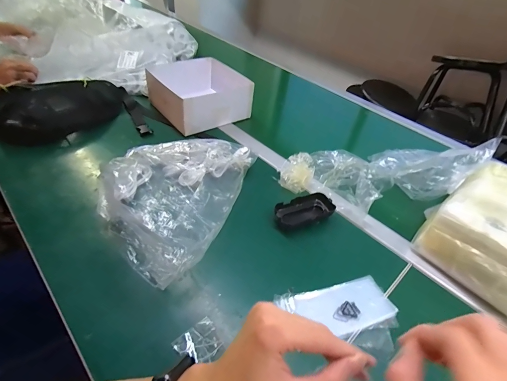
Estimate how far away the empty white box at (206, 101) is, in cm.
77.0
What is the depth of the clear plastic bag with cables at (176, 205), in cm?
50.5
